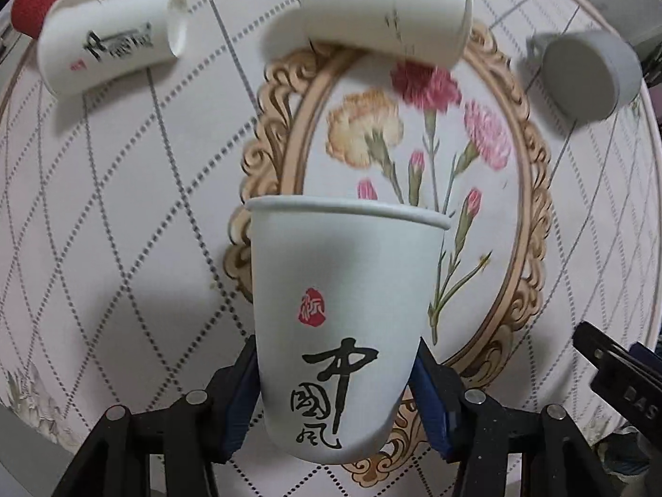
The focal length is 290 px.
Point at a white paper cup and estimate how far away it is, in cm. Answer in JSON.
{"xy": [344, 274], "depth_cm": 7.4}
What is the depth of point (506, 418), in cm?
6.3
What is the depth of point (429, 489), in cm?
17.7
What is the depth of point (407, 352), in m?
0.088
